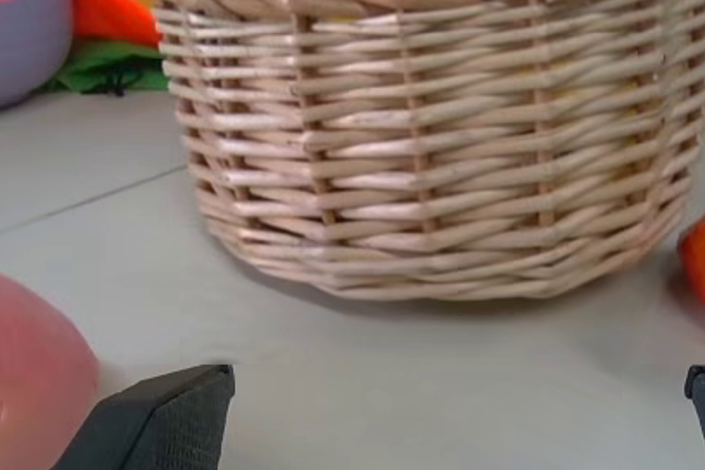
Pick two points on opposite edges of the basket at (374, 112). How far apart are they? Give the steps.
Physical size ≈ 17.2 cm
Edges: (177, 112), (704, 112)
Size in pixels = 704 - 177 = 527 px
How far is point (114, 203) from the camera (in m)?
0.29
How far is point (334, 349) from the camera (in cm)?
21.5
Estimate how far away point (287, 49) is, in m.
0.18
